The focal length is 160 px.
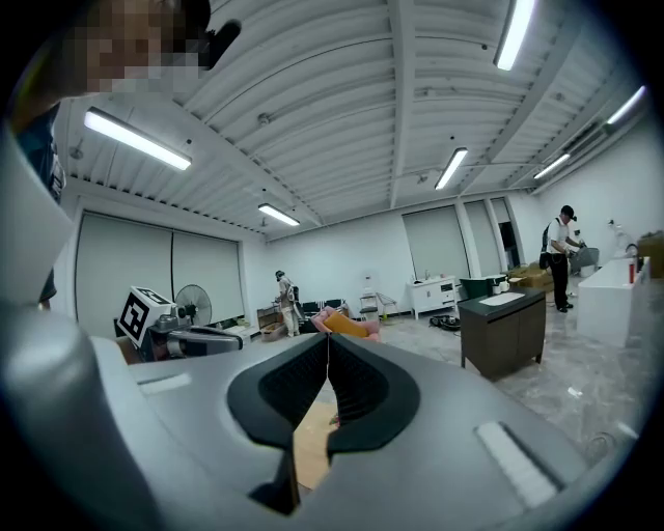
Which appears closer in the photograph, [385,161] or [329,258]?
[385,161]

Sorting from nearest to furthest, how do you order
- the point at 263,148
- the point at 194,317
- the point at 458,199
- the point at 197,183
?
1. the point at 263,148
2. the point at 197,183
3. the point at 194,317
4. the point at 458,199

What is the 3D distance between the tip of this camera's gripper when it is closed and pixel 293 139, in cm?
213.7

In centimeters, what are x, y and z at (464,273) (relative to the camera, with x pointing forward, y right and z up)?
(331.4, 341.0, -28.7)

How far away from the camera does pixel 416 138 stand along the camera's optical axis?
1675 mm

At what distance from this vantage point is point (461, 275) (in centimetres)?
333.5

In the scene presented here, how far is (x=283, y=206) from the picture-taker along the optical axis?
3.177 metres

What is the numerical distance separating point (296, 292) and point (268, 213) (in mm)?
1870

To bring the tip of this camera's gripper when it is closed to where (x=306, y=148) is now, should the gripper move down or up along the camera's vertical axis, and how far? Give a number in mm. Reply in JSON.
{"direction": "up", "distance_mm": 1507}

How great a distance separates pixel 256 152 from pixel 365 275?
3372 mm

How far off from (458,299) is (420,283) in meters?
1.298

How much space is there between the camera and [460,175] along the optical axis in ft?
8.592

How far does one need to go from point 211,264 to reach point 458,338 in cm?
493.1

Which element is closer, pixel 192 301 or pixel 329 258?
pixel 192 301

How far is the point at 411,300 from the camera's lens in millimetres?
3325

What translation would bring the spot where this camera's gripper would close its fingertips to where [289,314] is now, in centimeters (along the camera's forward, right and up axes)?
(329.5, -92.5, -114.4)

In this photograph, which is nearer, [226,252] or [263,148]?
[263,148]

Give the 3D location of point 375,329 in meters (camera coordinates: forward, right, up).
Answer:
(1.847, 0.552, -0.846)

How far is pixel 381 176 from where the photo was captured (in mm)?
2590

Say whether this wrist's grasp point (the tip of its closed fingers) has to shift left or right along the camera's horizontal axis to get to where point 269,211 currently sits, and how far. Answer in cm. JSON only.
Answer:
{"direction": "left", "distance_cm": 104.5}

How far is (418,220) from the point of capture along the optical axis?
371.5 centimetres

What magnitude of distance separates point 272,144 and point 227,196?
1.408 metres

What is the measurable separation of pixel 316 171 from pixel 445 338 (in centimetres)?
325.5

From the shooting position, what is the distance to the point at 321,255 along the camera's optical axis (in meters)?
4.284

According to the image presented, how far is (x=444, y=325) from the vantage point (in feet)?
7.263

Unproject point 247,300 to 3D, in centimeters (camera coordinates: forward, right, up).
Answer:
(375.2, -217.6, -99.5)

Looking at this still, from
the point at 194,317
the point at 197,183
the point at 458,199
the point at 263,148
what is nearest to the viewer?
the point at 263,148
